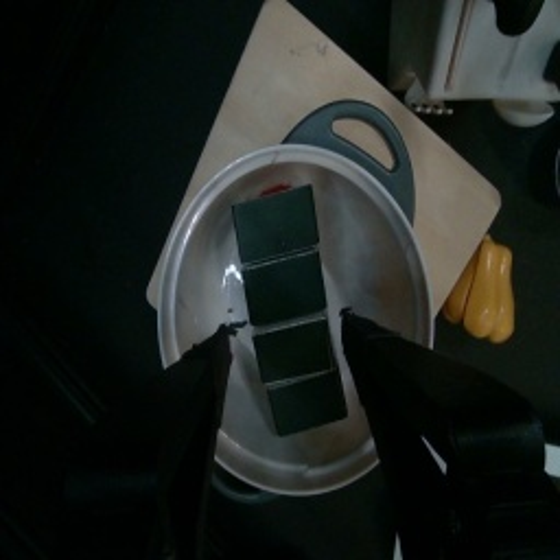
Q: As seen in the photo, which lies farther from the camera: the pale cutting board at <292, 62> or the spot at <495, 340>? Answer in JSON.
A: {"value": "spot at <495, 340>"}
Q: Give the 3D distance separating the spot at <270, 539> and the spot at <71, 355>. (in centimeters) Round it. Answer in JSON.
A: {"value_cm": 24}
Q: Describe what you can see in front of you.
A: Two black gripper fingers reach over a pale oval bowl that holds a row of four dark green blocks. The bowl sits partly over a light wooden board, with a yellow pepper lying beside it. The surface underneath is dark, and part of a pale appliance or device shows at the top right.
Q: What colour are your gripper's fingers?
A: Your gripper's fingers are black.
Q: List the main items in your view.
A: Bowl, dark blocks, wooden board, yellow pepper, gripper fingers
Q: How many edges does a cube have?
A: 12 edges
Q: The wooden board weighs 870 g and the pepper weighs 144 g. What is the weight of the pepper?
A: 144 g
